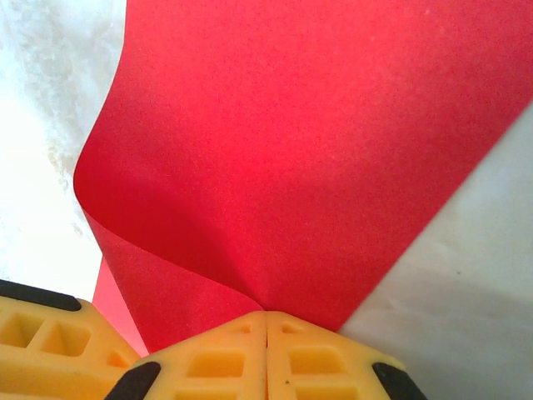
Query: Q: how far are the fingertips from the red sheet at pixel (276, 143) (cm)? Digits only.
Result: 5.3
